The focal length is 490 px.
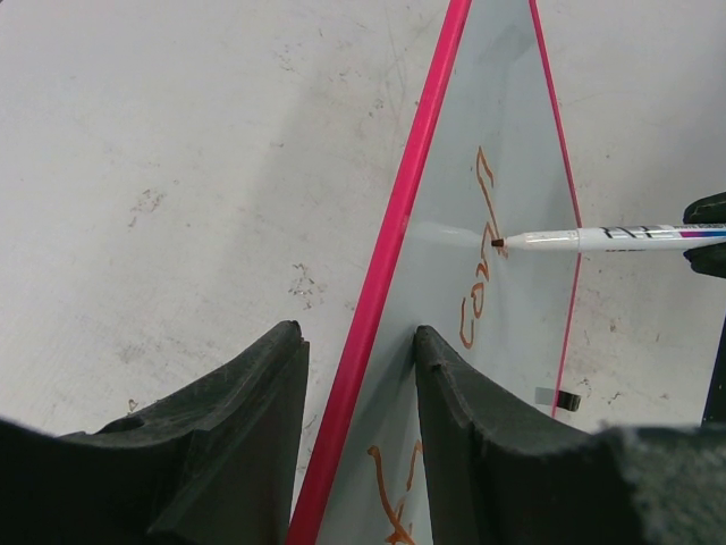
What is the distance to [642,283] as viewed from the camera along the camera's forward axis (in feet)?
1.41

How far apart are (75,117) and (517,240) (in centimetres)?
38.6

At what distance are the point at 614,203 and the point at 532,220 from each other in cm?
24.7

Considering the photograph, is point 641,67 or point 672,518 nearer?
point 672,518

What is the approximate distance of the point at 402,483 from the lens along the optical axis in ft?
0.49

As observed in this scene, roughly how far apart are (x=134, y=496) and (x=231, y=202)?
0.38m

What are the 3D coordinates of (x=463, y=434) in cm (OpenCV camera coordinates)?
(1.4, 2.3, 6.8)

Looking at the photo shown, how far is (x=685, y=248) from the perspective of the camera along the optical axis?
0.619 feet

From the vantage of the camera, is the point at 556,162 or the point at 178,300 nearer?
the point at 556,162

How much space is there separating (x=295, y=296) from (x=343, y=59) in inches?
9.09

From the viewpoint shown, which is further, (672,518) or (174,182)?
(174,182)

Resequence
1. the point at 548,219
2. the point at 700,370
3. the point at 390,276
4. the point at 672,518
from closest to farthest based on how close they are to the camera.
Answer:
the point at 672,518
the point at 390,276
the point at 548,219
the point at 700,370

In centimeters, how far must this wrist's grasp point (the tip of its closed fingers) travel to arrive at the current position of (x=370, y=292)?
2.4

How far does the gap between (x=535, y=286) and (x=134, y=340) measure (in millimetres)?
287

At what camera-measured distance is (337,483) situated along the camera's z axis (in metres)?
0.11

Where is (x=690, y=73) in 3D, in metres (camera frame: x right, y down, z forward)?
(0.346, -0.210, 0.507)

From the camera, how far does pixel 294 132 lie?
43.2 centimetres

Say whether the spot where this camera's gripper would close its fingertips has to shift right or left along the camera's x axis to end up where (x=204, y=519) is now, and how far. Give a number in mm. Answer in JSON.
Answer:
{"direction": "left", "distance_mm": 19}

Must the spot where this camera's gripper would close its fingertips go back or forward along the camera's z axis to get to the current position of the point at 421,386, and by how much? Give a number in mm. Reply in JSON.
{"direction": "back", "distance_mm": 29}

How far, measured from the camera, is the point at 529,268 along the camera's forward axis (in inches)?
10.15

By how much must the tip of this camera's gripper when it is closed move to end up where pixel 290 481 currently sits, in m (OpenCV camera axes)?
(-0.016, 0.032, -0.030)

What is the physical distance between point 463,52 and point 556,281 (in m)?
0.20

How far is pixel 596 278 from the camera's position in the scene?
0.43m

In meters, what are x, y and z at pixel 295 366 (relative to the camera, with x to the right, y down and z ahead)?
(-0.017, 0.024, 0.124)

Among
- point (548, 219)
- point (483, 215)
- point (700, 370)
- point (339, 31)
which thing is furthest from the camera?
point (339, 31)

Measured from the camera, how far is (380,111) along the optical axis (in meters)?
0.45

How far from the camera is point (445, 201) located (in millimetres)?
160
